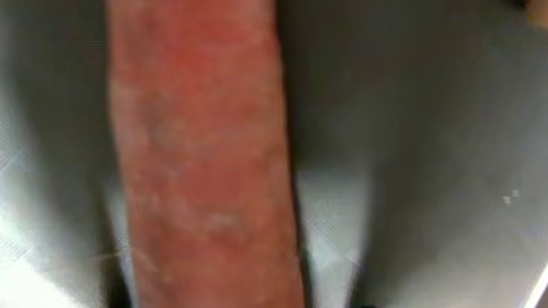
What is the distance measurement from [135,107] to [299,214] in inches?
1.32

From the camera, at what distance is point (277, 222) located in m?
0.070

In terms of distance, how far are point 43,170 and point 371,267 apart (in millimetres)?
57

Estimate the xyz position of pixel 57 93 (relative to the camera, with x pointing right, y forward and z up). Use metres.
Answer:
(-0.030, 0.068, 0.008)

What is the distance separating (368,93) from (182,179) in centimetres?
2.9

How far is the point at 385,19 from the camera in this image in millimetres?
67

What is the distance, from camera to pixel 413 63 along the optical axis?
71mm

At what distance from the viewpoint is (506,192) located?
85 mm

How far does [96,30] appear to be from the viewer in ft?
0.210

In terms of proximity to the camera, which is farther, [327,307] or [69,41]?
[327,307]

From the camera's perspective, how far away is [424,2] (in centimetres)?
6.7

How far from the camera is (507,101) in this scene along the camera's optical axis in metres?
0.075

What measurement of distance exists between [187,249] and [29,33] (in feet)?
0.113

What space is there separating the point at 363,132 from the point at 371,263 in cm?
2.7

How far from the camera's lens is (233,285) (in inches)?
2.72

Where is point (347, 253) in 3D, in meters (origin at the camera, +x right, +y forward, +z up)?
(0.012, 0.088, -0.017)

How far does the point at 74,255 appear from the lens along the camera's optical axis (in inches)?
3.27

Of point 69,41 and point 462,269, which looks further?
point 462,269

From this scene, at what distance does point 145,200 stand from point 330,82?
1.17 inches

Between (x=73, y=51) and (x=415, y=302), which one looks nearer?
(x=73, y=51)

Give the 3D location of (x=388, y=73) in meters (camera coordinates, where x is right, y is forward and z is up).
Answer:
(0.016, 0.071, 0.011)
